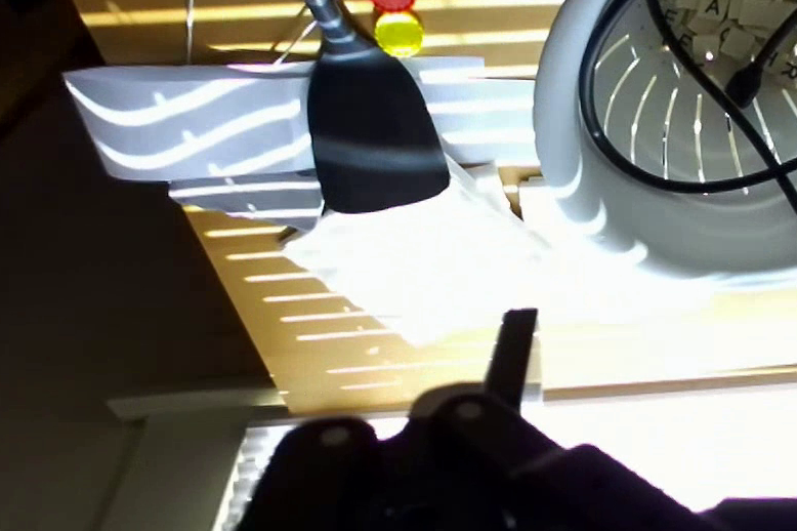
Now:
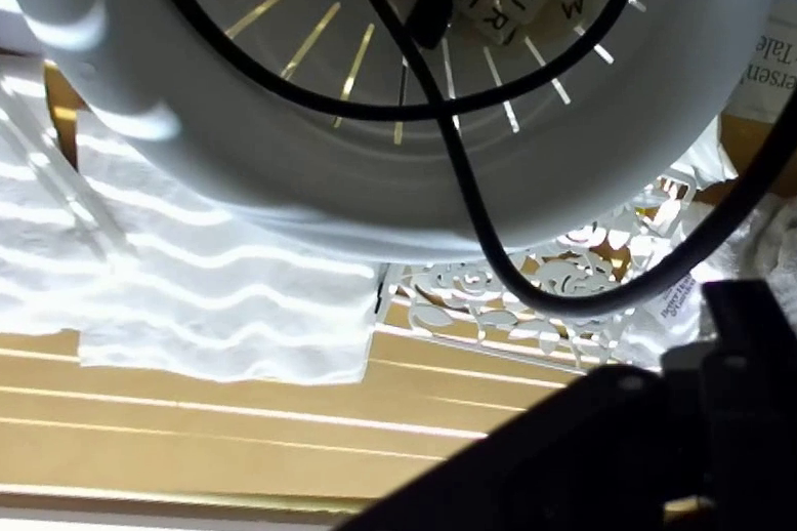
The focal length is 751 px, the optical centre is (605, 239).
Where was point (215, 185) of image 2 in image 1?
[670, 273]
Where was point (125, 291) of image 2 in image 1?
[560, 283]
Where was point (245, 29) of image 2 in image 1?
[635, 143]
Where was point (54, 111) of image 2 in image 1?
[506, 190]
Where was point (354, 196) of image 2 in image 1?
[741, 252]
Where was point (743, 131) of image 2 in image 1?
out of view
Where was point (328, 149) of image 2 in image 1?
[713, 218]
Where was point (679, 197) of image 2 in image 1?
out of view
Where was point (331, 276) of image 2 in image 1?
hidden
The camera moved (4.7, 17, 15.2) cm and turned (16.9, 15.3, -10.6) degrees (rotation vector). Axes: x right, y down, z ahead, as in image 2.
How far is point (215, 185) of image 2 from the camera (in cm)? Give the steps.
Match in image 1: (670, 273)
Lens distortion: small
Without the rotation = (670, 273) rotated by (-16.9, -15.3, 10.6) degrees = (435, 500)
Disparity in y = 500 − 185 = 315 px
Pixels from centre = 500 − 239 = 261 px
Depth = (focal length × move down − pixels from centre × move ahead) ÷ disparity = (751 × 17 − 261 × 15.2) ÷ 315 = (12767 − 3967.2) ÷ 315 = 8799.8 ÷ 315 = 27.9 cm
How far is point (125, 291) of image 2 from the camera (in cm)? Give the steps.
Match in image 1: (560, 283)
Lens distortion: small
Without the rotation = (560, 283) rotated by (-16.9, -15.3, 10.6) degrees = (309, 495)
Disparity in y = 495 − 291 = 204 px
Pixels from centre = 495 − 239 = 256 px
Depth = (focal length × move down − pixels from centre × move ahead) ÷ disparity = (751 × 17 − 256 × 15.2) ÷ 204 = (12767 − 3891.2) ÷ 204 = 8875.8 ÷ 204 = 43.5 cm
